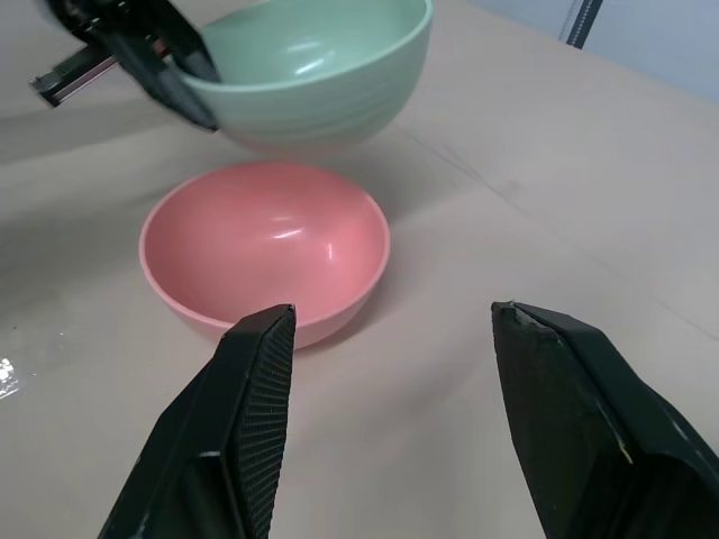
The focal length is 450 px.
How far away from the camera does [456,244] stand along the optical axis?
0.32 metres

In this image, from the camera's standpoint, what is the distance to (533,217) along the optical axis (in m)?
0.35

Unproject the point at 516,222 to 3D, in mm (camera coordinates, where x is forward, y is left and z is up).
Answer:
(342, -126, 36)

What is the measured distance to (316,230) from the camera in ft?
0.97

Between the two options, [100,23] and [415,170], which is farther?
[415,170]

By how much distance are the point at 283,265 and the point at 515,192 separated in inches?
8.13

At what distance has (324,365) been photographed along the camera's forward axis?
242 mm

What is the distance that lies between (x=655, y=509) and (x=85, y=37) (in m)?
0.27

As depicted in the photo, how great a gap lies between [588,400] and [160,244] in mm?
233

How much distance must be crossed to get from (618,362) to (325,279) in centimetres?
22.3

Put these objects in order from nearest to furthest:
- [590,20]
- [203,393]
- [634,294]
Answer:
[203,393], [634,294], [590,20]

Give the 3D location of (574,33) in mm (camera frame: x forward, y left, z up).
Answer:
(673, -340, 363)

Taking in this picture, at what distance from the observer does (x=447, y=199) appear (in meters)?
0.35

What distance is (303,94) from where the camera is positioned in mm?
187

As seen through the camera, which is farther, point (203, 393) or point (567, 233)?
point (567, 233)

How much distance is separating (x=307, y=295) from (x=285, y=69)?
14.6 centimetres

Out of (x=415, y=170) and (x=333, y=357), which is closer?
(x=333, y=357)

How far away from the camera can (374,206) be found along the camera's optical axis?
0.868 feet

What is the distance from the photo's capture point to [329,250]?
0.29 m

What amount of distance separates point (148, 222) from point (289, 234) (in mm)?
90

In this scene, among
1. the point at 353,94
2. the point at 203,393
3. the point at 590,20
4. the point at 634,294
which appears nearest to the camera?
the point at 203,393

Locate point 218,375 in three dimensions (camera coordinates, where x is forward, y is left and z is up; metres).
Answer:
(0.067, 0.020, -0.016)

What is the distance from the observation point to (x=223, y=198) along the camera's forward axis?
286 mm
